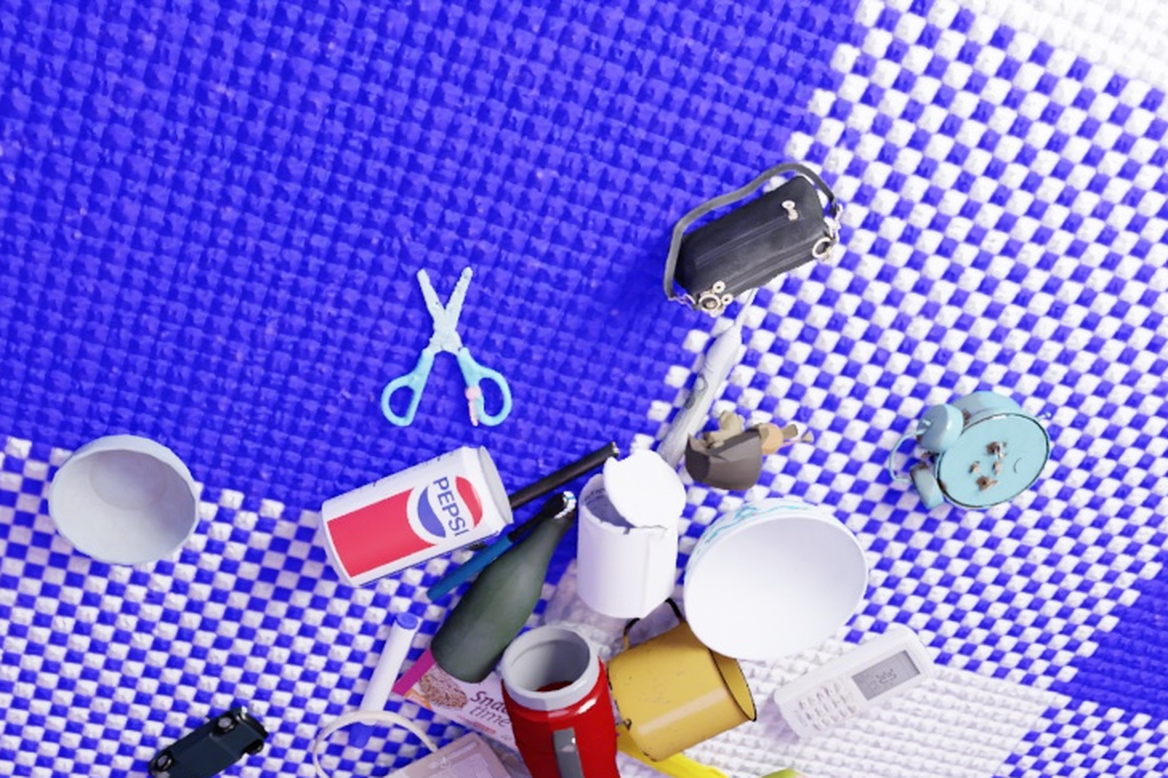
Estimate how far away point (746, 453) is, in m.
1.070
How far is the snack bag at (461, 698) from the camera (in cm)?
126.5
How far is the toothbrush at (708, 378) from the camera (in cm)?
107.4
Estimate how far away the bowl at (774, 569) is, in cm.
116.1
